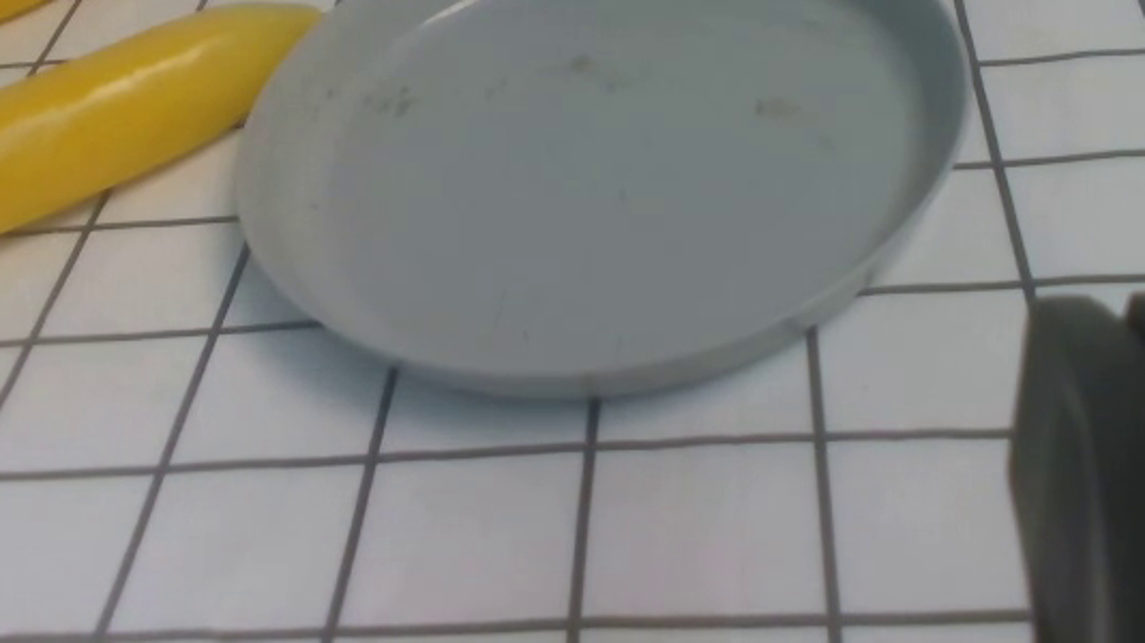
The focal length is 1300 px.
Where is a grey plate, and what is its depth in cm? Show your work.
Position in the image: (614, 140)
Edges: (238, 204), (967, 92)
Size in the image = sqrt((967 - 238)^2 + (204 - 92)^2) = 738 px
Physical size: about 18.9 cm
Depth = focal length * physical size / size in the image = 1300 * 18.9 / 738 = 33.3 cm
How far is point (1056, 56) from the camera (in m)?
0.359
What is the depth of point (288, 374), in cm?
31.4
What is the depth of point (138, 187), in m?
0.375
